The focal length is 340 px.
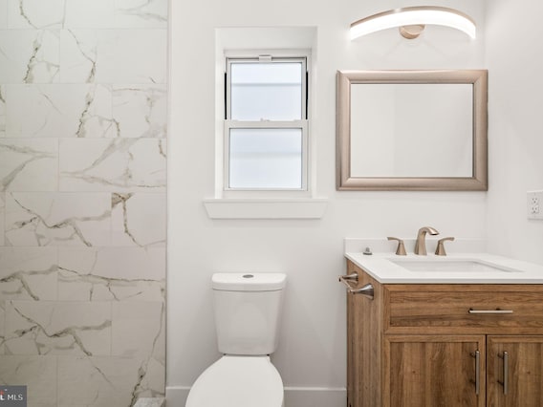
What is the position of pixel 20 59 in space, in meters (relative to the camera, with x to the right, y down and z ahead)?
(-1.23, -0.71, 1.67)

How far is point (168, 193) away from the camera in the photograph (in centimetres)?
169

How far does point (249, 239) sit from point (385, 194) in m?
0.70

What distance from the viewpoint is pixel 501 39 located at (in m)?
1.54

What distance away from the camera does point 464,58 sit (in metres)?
1.67

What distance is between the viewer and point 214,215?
167 centimetres

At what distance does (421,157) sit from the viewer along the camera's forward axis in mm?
1670

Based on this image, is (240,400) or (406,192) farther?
(406,192)

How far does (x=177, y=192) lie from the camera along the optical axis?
5.53ft

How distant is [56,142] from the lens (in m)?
1.67

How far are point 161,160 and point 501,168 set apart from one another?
1.57 meters

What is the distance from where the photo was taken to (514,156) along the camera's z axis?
1.46 metres

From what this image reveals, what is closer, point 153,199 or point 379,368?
point 379,368

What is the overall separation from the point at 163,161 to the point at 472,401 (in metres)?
1.53

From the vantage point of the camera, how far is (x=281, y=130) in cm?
187

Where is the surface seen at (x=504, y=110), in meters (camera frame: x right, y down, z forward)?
(1.02, -0.41, 1.53)

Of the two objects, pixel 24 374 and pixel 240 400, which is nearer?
pixel 240 400

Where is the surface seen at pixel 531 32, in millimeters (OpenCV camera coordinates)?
(1003, -660, 1347)

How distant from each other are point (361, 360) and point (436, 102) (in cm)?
122

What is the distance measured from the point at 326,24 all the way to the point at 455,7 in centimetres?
62

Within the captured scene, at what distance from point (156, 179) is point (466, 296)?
137 cm
